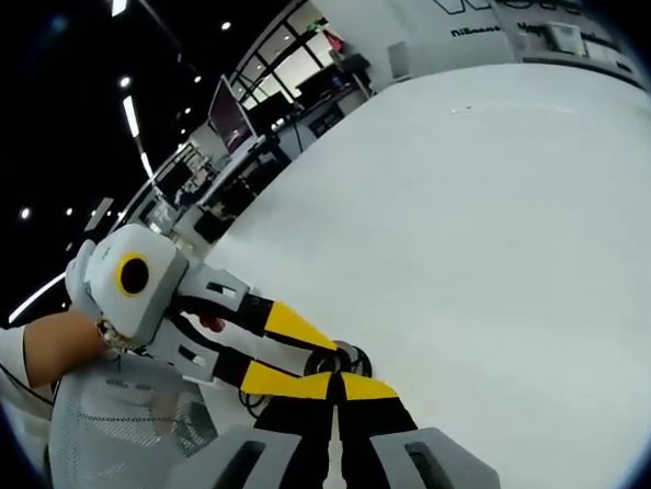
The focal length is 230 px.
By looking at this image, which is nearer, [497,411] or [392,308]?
[497,411]

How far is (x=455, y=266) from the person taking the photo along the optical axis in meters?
0.146

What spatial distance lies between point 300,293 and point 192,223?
3551 millimetres

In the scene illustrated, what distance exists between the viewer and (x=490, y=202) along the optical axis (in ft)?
0.530

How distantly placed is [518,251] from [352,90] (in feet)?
7.908

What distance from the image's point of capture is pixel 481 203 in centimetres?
16.7

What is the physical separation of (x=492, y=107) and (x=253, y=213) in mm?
537

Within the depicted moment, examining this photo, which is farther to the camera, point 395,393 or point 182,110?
point 182,110

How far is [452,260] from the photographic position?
0.151 meters

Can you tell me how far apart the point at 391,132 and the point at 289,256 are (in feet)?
1.012

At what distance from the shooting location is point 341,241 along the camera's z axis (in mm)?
244

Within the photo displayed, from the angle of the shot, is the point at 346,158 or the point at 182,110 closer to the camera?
the point at 346,158

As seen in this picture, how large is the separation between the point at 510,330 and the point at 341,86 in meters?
2.666

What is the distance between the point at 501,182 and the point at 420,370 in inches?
7.09

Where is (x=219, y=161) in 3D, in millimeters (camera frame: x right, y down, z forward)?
(-2232, -1764, 4318)

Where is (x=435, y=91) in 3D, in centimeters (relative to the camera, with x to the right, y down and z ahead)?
(28.8, -42.0, 47.4)

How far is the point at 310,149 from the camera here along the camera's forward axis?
2.115ft

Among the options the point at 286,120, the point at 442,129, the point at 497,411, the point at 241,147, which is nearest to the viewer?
the point at 497,411

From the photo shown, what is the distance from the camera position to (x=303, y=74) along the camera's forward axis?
285.8cm

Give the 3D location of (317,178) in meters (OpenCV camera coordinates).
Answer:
(-0.016, -0.125, 0.425)

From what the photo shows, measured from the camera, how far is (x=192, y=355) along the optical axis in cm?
12.6

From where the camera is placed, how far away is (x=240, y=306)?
0.144m

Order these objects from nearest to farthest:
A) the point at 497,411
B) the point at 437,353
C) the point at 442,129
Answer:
the point at 497,411 → the point at 437,353 → the point at 442,129
